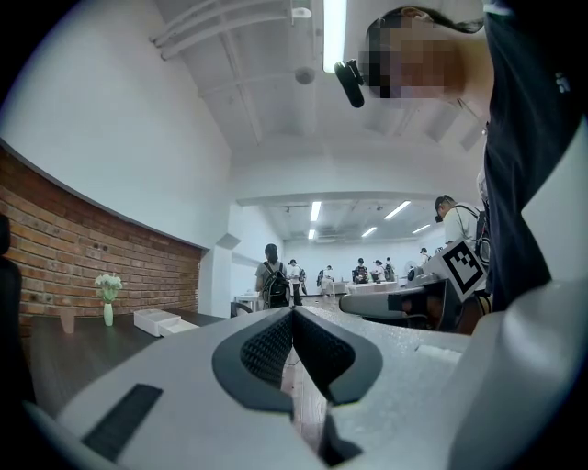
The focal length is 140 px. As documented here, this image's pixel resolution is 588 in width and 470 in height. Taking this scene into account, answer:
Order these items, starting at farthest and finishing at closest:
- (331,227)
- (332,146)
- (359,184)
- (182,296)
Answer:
(331,227) → (332,146) → (359,184) → (182,296)

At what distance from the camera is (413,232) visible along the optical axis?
486.8cm

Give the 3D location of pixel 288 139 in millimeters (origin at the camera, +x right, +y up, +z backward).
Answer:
(-77, 1649, -2087)

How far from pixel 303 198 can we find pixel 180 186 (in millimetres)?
1476

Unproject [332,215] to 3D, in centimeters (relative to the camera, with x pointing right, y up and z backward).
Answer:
(129.8, 68.8, -454.5)

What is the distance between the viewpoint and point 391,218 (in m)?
4.518

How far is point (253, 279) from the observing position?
332.7 cm

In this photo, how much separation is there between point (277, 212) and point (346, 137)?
2.821m

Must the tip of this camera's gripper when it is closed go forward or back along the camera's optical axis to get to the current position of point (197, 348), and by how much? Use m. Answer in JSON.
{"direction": "back", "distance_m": 0.062}

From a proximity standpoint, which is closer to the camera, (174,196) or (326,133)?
(174,196)

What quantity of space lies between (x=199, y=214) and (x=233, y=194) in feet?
2.113

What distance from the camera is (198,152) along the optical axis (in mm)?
1293

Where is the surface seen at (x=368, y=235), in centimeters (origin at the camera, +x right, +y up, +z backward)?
(303.6, 0.9, -520.0)

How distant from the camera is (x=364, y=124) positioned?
6.270 ft

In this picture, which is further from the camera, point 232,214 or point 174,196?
point 232,214

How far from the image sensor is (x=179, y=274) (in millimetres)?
1171

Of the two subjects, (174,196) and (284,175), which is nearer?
(174,196)

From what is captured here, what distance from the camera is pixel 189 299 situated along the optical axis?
125.6cm

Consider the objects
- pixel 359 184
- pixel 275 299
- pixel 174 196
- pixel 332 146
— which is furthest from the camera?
pixel 332 146

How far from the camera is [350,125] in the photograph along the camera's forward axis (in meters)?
1.968

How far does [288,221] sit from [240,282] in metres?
2.801

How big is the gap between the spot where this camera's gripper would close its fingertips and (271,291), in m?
1.613

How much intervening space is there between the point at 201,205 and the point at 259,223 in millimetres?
2168

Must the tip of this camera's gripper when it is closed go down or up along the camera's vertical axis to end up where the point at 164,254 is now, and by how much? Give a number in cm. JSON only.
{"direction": "down", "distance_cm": 12.4}

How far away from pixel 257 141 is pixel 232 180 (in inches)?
31.15

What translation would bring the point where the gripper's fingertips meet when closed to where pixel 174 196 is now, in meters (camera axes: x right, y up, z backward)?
(-1.091, 0.407, -0.901)

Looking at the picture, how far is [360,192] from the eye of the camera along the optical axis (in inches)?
69.11
